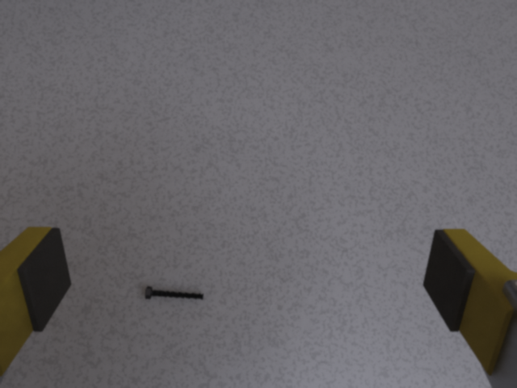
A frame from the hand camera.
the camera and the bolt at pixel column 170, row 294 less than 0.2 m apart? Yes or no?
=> no
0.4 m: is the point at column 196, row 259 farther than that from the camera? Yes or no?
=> no
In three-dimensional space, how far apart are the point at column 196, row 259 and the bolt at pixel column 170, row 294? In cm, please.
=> 2.5
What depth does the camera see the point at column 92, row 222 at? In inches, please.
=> 10.1
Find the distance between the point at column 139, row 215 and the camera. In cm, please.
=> 26.1
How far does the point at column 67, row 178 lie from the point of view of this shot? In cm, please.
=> 26.4
